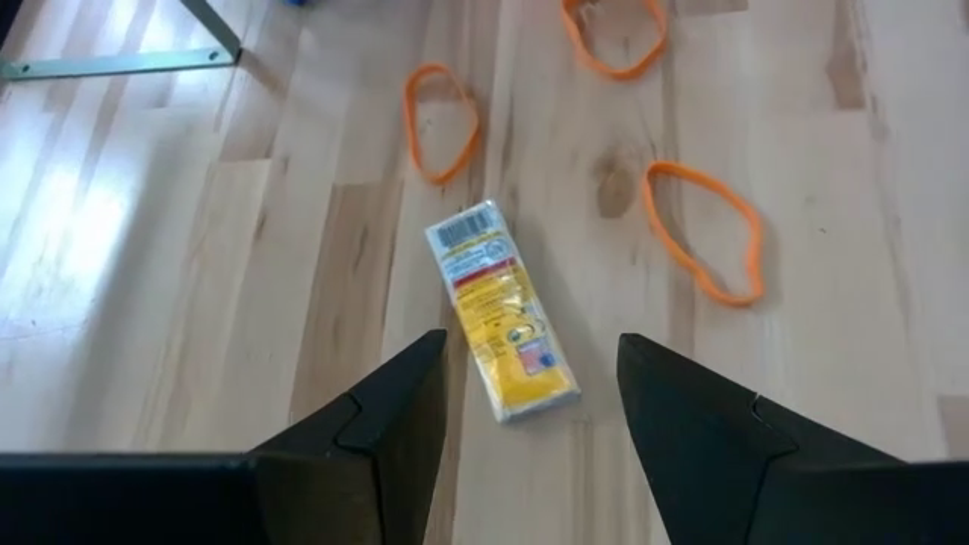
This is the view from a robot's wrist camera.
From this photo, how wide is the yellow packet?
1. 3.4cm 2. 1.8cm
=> 1. 3.4cm
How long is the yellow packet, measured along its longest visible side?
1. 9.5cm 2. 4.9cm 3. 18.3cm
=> 1. 9.5cm
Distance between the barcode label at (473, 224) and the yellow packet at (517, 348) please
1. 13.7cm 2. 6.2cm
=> 2. 6.2cm
